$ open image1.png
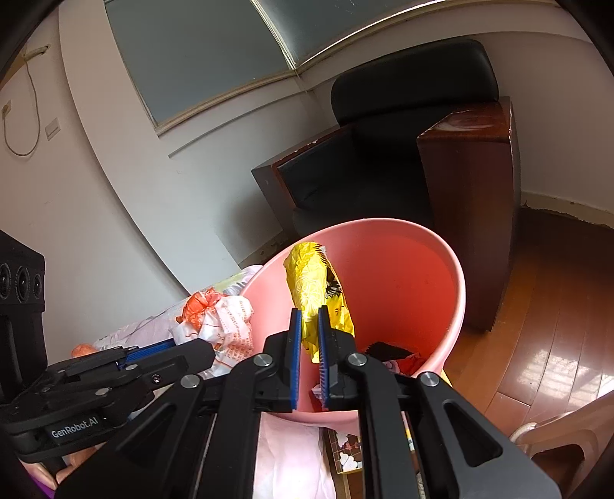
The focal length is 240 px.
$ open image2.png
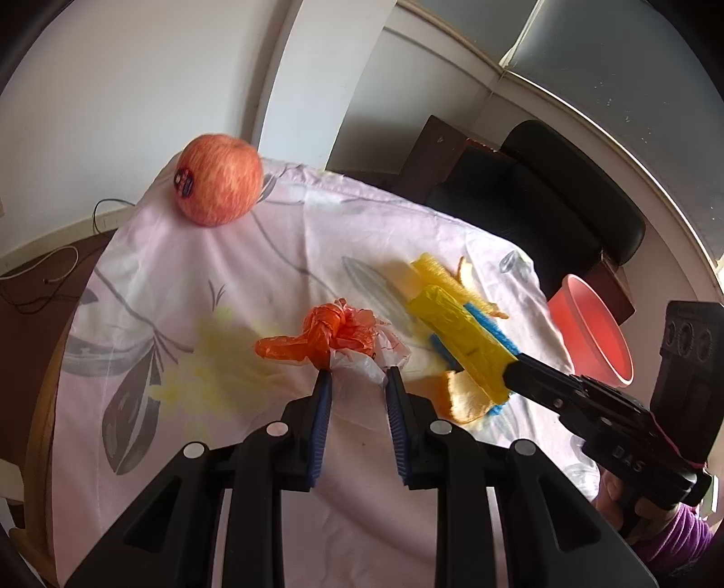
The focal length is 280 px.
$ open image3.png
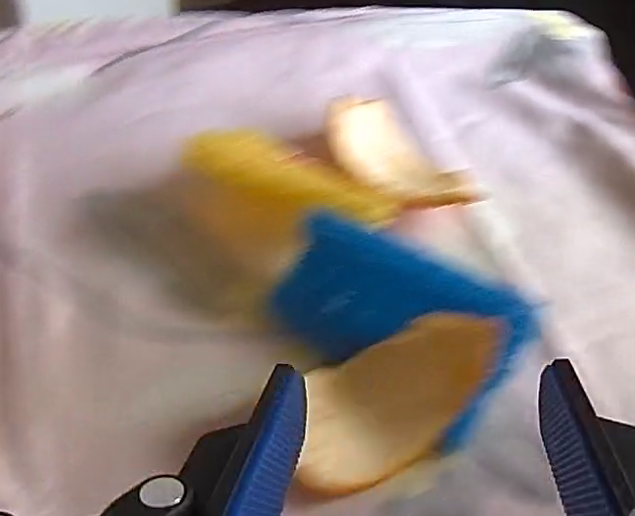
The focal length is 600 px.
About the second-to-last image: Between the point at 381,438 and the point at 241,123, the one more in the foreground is the point at 381,438.
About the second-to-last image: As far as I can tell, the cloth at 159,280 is 16.4cm from the camera.
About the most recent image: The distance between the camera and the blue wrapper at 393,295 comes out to 20.1cm.
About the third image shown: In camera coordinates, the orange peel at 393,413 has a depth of 19.1cm.
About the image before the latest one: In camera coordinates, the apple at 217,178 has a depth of 17.4cm.
